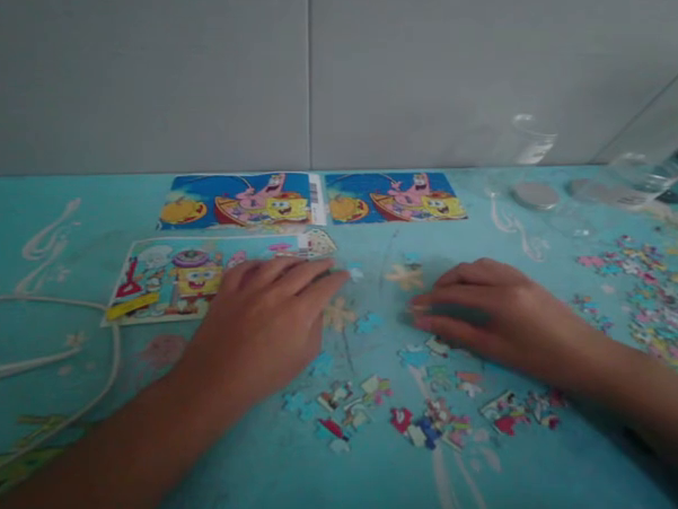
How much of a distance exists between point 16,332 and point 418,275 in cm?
31.8

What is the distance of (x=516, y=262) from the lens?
1.140ft

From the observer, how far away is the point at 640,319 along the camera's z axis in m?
0.315

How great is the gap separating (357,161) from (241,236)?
18.2 cm

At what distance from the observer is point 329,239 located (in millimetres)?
352

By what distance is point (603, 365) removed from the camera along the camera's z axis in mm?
214

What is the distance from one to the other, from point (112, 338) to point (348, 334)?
175 mm

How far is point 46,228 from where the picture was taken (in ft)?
1.125

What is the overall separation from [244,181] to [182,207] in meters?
0.076

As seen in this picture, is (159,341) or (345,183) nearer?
(159,341)

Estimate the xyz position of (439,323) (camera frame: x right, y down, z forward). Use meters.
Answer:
(0.077, 0.068, 0.275)

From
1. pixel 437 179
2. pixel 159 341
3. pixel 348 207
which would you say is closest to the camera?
pixel 159 341

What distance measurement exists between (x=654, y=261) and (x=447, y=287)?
266 mm

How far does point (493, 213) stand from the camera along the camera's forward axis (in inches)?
15.27

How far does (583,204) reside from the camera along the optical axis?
40.4cm

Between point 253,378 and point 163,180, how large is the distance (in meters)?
0.298

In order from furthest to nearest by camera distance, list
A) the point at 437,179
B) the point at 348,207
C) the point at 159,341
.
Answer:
the point at 437,179 > the point at 348,207 > the point at 159,341

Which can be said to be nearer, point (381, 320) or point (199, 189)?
point (381, 320)

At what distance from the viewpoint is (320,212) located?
0.371 m

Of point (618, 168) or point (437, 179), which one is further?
point (437, 179)

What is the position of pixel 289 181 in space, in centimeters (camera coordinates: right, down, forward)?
(-5.6, -11.2, 39.2)

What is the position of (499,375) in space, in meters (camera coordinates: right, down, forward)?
(0.123, 0.120, 0.280)

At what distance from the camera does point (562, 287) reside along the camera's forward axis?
12.97 inches
